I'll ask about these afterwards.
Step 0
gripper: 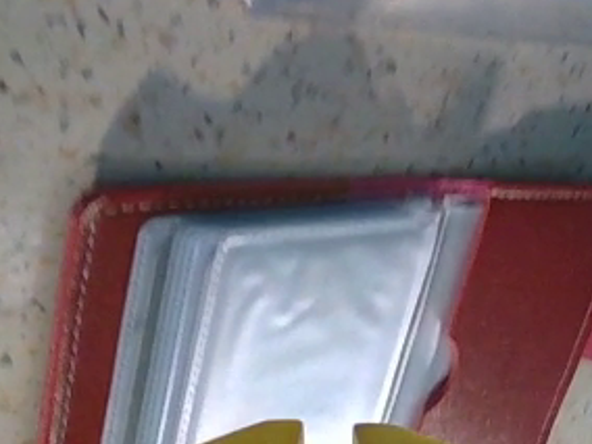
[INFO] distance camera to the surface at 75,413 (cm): 14.8
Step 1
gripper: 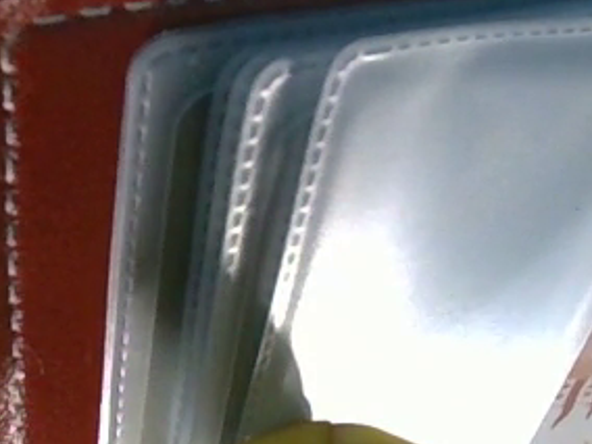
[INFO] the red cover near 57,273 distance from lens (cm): 6.5
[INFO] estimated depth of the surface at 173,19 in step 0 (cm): 13.1
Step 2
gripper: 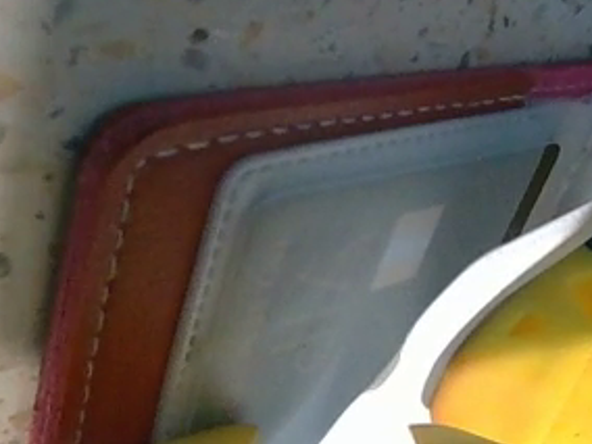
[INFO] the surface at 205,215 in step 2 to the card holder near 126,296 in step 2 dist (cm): 1.0
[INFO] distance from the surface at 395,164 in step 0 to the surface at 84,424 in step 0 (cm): 8.1
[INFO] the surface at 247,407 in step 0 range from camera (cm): 16.6
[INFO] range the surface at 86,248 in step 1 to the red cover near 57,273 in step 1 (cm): 0.3
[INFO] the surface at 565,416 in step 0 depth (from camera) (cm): 27.4
